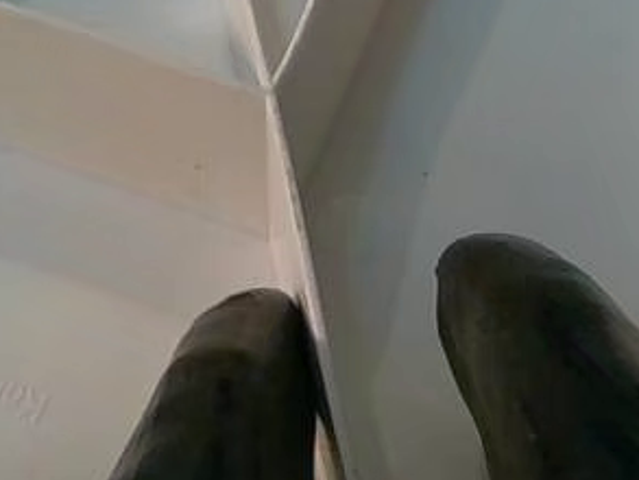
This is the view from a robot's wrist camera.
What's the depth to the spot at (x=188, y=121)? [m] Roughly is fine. I'd estimate 0.11 m.
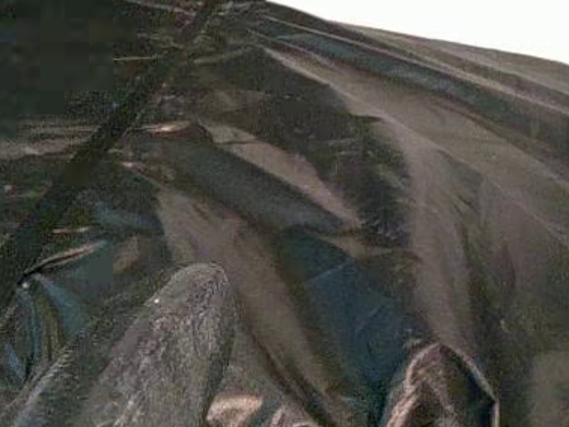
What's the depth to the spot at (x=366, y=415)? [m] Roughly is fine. I'd estimate 0.20 m.
